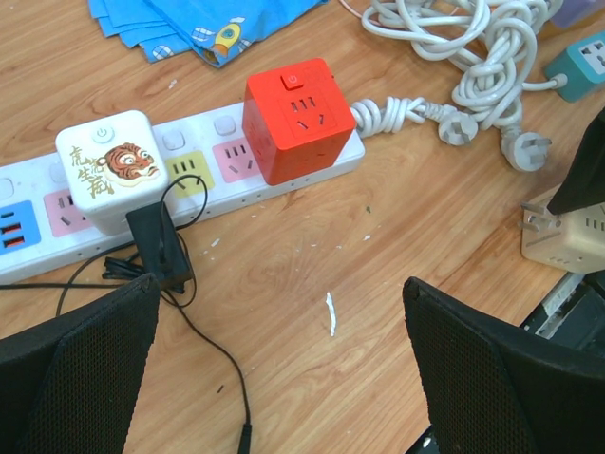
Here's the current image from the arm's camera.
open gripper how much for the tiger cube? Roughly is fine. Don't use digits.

Fifty-five millimetres

